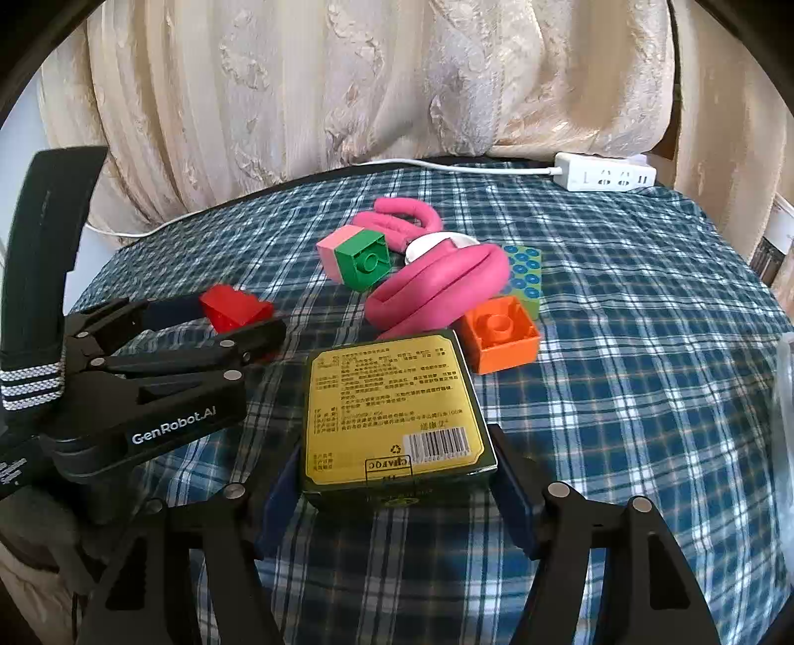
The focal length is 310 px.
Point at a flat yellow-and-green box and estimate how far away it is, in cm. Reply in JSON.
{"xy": [392, 397], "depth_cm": 10.8}
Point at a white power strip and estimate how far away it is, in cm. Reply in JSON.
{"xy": [605, 175], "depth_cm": 27.6}
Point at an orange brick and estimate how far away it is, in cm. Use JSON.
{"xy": [500, 336], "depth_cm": 13.9}
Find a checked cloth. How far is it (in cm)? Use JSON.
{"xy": [645, 372], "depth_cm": 13.2}
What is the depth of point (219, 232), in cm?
34.8
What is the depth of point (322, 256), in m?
0.208
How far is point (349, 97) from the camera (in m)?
0.313
